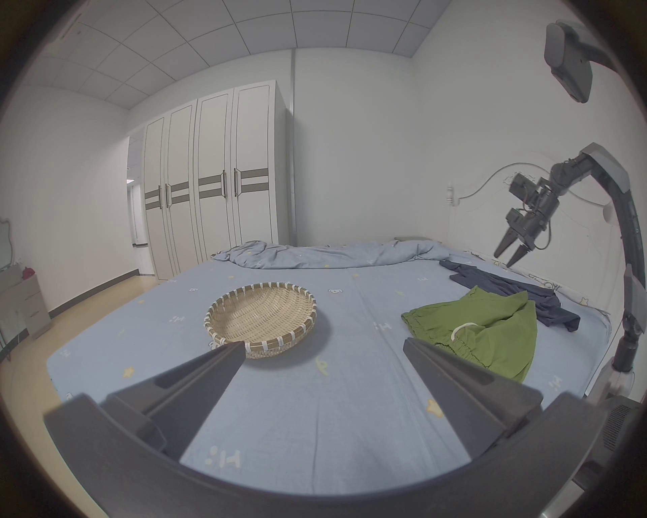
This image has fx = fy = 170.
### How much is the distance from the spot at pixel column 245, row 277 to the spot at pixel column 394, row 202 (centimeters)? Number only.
173.0

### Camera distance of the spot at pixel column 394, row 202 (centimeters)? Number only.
184.2

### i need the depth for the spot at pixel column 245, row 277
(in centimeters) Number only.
80.2

